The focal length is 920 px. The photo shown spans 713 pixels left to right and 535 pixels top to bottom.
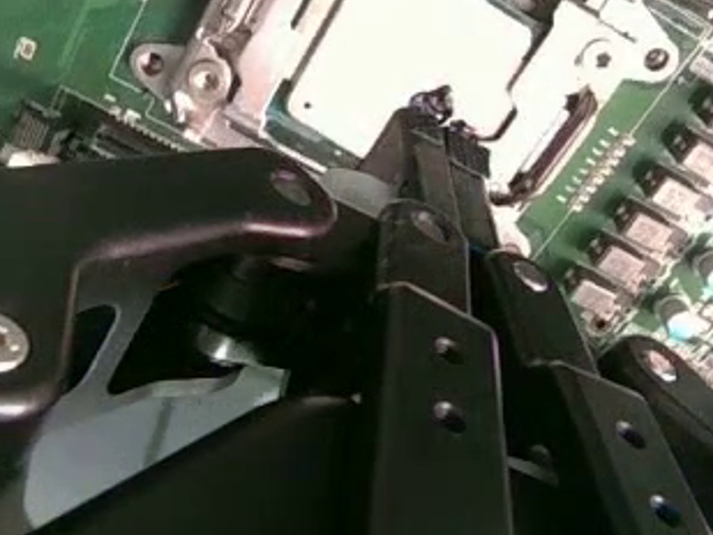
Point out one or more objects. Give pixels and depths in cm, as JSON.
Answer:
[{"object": "seated cpu", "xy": [416, 38], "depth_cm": 18.6}]

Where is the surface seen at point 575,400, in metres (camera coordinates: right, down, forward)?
(0.023, 0.014, 0.097)

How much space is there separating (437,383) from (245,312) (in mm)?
30

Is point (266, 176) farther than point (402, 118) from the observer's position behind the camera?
No

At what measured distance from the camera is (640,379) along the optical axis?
0.378 ft

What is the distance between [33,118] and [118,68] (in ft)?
0.073

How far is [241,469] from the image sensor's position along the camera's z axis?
3.10 inches

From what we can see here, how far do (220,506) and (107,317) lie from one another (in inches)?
1.13

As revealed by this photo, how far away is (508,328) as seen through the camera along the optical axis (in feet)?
0.374

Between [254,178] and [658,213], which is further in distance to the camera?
[658,213]

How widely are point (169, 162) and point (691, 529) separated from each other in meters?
0.067

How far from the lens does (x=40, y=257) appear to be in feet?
0.271

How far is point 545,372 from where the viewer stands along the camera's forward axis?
0.337 feet

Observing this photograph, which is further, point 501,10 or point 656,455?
point 501,10

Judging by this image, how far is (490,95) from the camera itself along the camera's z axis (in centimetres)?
19.3

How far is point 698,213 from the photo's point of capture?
0.701ft

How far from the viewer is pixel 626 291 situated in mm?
226

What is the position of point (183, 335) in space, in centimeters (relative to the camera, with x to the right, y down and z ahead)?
(-2.0, 0.8, 10.8)
